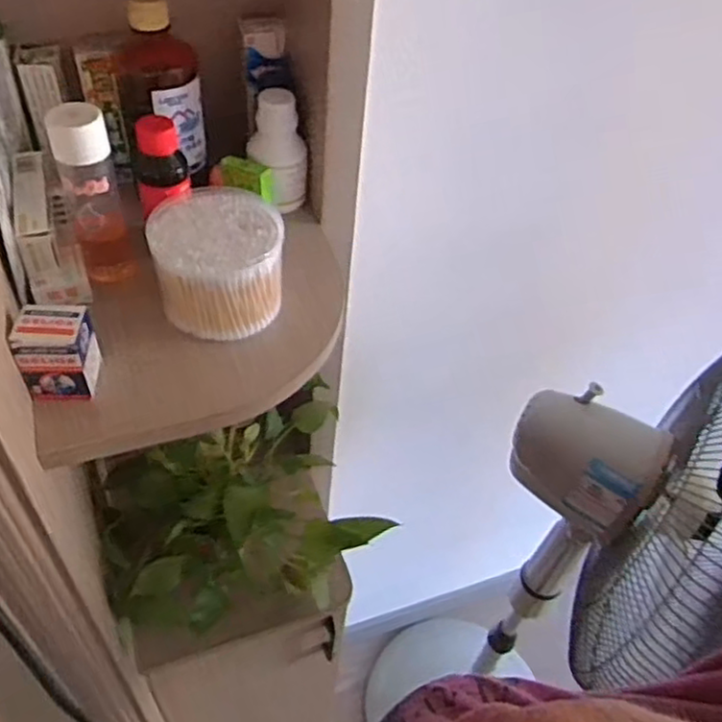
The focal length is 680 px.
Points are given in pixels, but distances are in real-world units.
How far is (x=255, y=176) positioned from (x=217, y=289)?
0.148 meters

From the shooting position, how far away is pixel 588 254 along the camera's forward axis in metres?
1.020

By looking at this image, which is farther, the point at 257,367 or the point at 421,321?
the point at 421,321

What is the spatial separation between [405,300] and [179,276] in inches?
32.68

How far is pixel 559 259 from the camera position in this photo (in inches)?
41.80

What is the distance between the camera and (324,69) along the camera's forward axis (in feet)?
1.784

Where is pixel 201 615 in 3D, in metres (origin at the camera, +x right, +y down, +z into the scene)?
(-0.144, 0.230, 0.615)

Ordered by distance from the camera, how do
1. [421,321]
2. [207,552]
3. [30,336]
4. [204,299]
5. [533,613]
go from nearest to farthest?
1. [30,336]
2. [204,299]
3. [207,552]
4. [533,613]
5. [421,321]

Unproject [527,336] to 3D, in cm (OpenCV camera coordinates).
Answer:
(29.1, -4.3, 118.9)

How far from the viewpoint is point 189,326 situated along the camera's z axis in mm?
532

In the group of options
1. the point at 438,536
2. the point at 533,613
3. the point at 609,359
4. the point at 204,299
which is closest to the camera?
the point at 204,299

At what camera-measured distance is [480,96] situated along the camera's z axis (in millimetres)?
990

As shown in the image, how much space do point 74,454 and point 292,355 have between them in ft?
0.568

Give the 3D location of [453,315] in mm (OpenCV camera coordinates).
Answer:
(171, -84, 1256)

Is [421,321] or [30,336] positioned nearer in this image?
[30,336]

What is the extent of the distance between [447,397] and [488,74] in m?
0.605

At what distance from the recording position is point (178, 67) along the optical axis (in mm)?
567

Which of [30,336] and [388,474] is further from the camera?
[388,474]

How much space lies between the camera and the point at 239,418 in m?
0.512

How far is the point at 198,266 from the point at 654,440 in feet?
1.595

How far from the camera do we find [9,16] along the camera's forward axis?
2.007ft

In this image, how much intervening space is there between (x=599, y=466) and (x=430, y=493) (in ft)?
2.492

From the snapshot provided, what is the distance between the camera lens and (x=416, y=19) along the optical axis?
0.984 m
